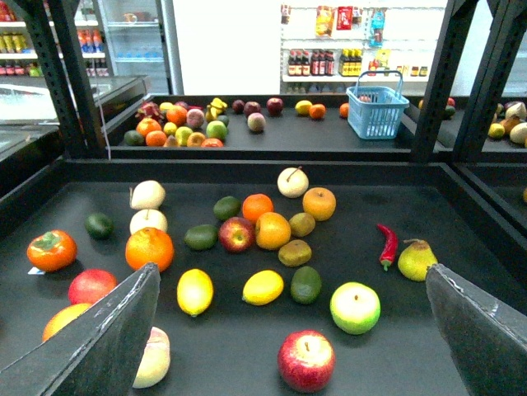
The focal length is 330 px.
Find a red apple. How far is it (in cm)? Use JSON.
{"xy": [306, 354], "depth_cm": 45.3}
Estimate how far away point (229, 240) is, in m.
0.711
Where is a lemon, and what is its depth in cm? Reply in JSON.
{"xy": [264, 286], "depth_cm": 59.8}
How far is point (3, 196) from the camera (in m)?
0.812
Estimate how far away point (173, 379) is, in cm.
49.0
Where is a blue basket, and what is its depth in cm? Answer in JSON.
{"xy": [375, 119], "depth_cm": 134.9}
